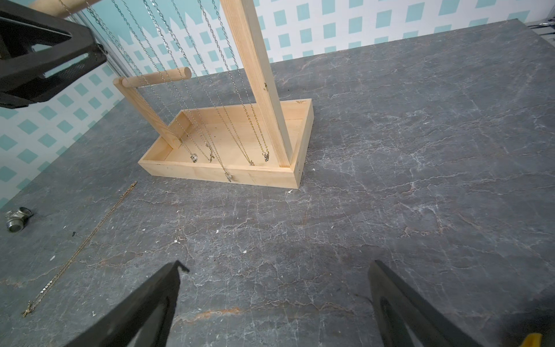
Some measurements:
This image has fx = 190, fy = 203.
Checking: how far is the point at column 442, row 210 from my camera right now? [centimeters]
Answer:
Roughly 21.2 cm.
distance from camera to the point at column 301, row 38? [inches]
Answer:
It's roughly 20.8 in from the lens.
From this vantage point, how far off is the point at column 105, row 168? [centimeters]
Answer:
It's 46.1 cm away.
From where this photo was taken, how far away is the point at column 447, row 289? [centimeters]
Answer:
Depth: 17.2 cm.
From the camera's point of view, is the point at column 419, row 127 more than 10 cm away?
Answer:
yes
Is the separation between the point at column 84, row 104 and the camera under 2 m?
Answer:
yes
